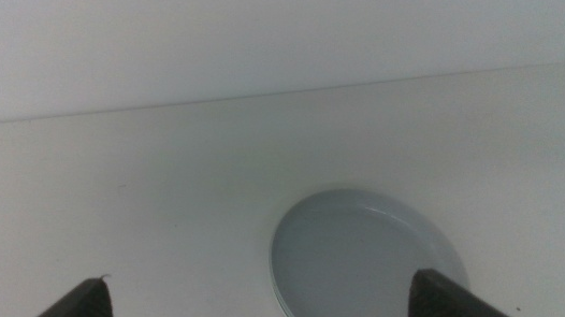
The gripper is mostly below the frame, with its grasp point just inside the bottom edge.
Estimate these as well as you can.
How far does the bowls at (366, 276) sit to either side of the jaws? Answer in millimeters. right by 117 millimeters
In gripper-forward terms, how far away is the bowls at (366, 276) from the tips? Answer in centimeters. about 31.7 centimeters
